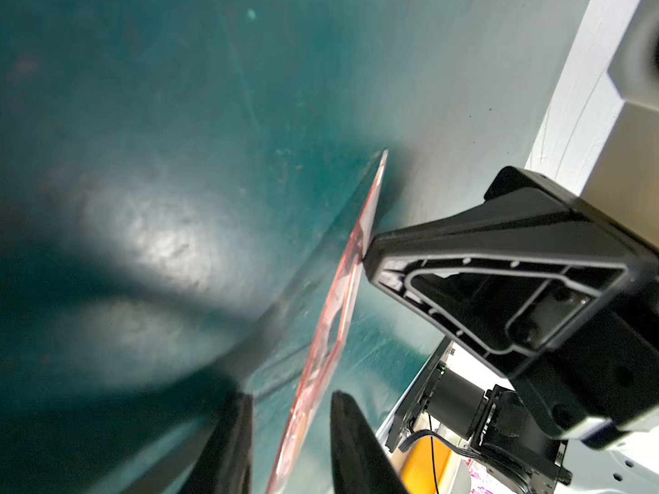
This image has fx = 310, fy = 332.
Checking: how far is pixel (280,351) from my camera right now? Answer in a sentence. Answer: Its depth is about 10.4 cm.
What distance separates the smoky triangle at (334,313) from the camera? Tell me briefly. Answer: 12.9 cm, roughly.
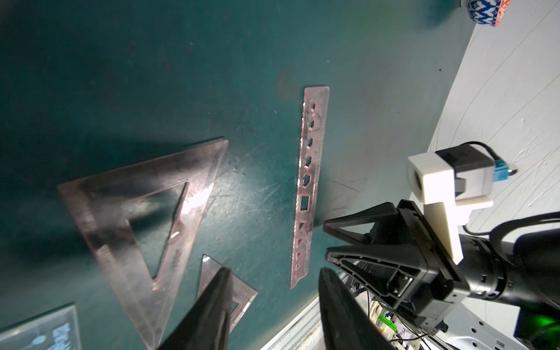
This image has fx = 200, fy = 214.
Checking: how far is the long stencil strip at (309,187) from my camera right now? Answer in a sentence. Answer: Its depth is about 18.9 cm.
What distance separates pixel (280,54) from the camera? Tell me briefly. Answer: 12.0 cm, roughly.
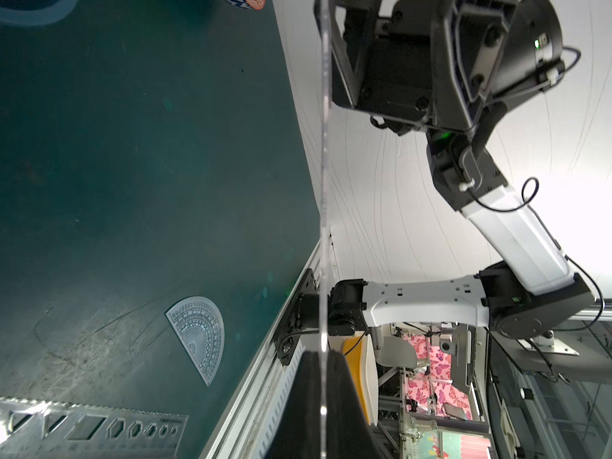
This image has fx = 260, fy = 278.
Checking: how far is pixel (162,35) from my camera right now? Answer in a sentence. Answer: Its depth is about 28.2 cm.
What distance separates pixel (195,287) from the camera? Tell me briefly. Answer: 30.2 cm, roughly.
